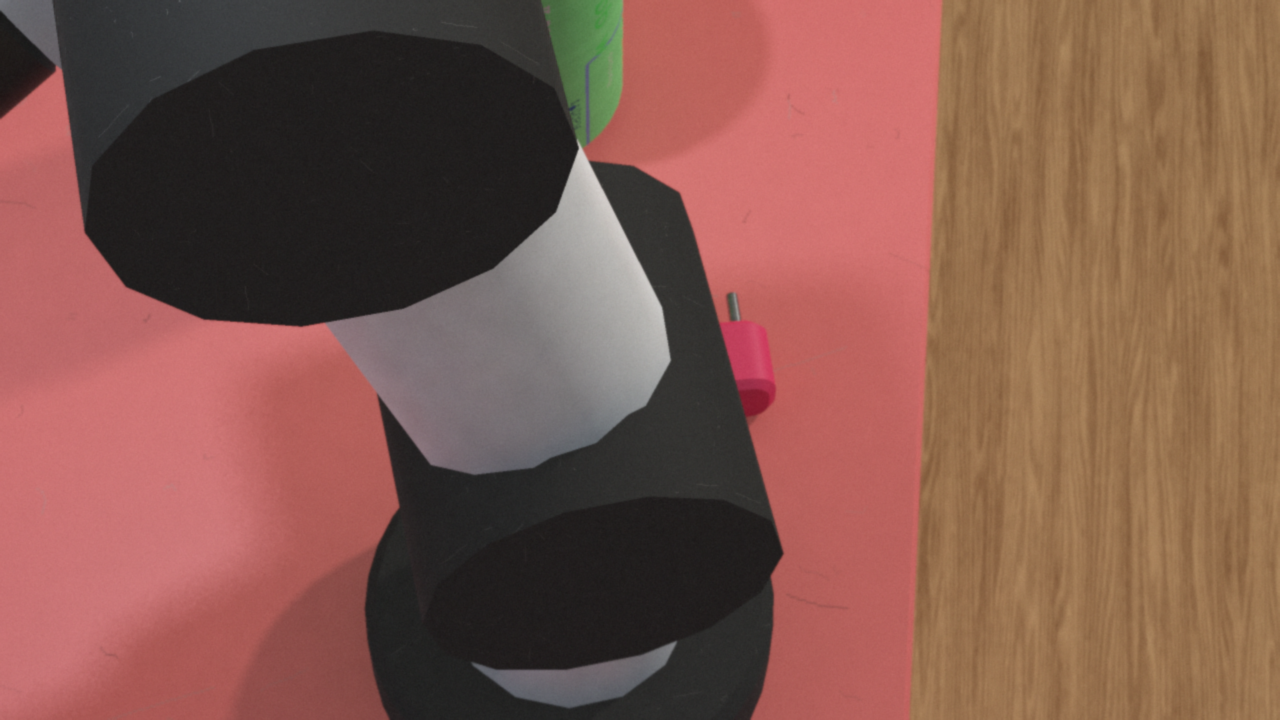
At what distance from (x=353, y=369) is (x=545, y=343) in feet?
0.99

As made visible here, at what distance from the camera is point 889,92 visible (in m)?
1.00

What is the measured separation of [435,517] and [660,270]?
0.308ft

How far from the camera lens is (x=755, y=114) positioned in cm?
99.5

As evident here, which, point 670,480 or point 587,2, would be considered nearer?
point 670,480

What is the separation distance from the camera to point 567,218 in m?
0.63

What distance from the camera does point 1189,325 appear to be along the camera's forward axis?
2.00 meters

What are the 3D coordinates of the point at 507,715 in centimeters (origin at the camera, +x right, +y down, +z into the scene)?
(-4.2, 11.2, 83.2)

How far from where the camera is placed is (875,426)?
927mm

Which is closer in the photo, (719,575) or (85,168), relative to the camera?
(85,168)

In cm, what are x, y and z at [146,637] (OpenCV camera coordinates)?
(-16.5, 9.3, 88.3)

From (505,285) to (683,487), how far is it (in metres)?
0.10

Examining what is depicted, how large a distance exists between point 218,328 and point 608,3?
0.18 metres

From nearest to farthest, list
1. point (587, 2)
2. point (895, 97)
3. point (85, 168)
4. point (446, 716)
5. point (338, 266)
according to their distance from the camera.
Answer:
point (85, 168)
point (338, 266)
point (446, 716)
point (587, 2)
point (895, 97)

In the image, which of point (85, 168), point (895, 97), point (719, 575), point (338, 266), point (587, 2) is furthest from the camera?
point (895, 97)

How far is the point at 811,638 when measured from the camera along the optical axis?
0.89 m

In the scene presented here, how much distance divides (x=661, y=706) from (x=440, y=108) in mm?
354

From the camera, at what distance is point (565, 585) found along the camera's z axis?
719 millimetres

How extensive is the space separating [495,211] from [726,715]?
319mm

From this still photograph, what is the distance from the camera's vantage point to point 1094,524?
75.21 inches

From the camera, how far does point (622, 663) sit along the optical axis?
814 millimetres

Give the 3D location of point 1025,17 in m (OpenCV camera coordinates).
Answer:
(0.314, -0.279, 2.146)

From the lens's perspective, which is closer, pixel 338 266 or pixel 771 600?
pixel 338 266
